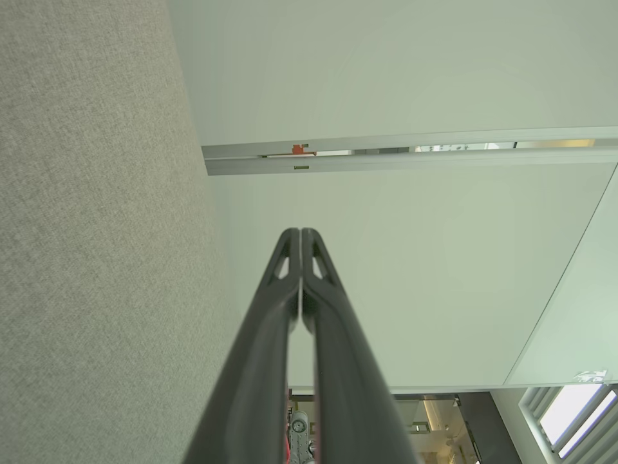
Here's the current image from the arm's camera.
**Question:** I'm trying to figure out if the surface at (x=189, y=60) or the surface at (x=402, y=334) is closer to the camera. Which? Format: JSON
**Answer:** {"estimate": "surface at (x=189, y=60)"}

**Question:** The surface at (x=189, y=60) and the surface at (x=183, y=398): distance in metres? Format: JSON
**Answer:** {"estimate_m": 0.624}

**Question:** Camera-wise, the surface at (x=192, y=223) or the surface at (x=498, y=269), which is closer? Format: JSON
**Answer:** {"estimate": "surface at (x=192, y=223)"}

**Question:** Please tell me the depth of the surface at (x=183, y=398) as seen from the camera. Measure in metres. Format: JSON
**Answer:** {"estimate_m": 0.322}

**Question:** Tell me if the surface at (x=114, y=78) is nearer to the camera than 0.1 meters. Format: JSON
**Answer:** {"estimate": false}

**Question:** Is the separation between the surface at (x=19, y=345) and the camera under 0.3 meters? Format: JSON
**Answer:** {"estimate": true}

